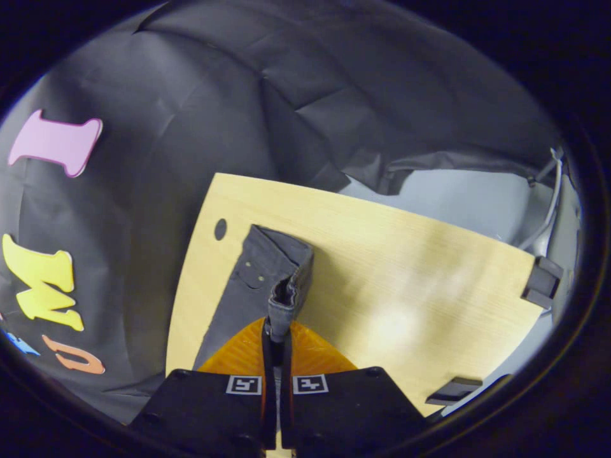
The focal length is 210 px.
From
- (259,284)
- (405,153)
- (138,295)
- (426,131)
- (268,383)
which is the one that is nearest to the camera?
(268,383)

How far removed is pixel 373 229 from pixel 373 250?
0.101ft

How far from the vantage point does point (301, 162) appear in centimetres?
83.1

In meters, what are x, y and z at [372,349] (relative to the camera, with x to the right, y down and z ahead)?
(0.096, 0.178, 0.217)

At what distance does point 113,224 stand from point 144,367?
0.678 metres

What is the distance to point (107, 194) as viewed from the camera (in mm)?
303

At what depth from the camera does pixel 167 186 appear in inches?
17.33

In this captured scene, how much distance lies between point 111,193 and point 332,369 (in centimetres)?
55.3

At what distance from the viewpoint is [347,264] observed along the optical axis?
26.9cm

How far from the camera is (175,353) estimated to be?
49.3 cm

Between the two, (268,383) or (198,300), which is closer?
(268,383)

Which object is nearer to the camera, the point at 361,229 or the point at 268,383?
the point at 268,383

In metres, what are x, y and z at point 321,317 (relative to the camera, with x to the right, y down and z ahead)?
(0.027, 0.144, 0.268)

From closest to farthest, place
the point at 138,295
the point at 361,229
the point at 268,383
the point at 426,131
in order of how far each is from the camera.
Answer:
the point at 268,383 < the point at 361,229 < the point at 138,295 < the point at 426,131

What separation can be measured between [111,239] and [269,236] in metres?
0.406

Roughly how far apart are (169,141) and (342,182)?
0.917 meters

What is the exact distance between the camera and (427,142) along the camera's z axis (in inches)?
30.06

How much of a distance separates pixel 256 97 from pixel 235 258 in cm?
56.8

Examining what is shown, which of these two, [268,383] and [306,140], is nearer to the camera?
[268,383]

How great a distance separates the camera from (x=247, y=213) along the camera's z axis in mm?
406

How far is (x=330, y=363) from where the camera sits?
77 mm

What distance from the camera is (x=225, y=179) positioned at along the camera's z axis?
49.3 centimetres

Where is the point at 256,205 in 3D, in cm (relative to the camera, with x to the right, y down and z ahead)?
(-9.8, -5.5, 39.6)
